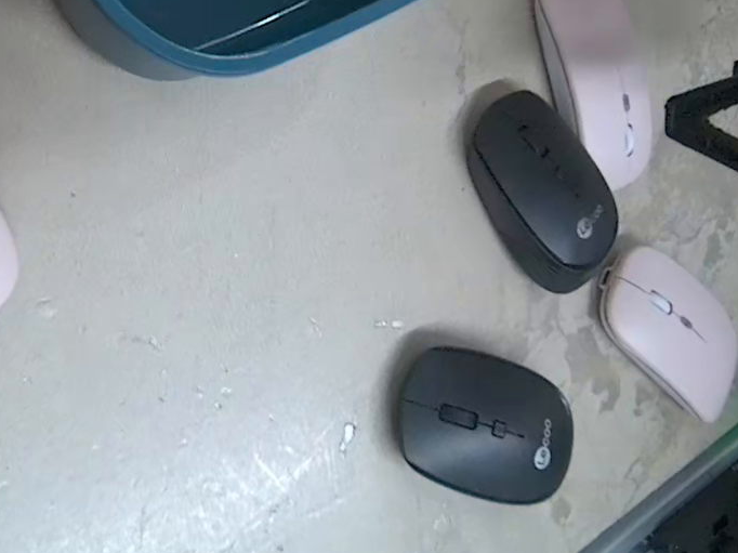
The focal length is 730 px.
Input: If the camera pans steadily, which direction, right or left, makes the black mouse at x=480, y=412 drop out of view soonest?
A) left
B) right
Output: A
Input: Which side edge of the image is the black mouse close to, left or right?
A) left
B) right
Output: B
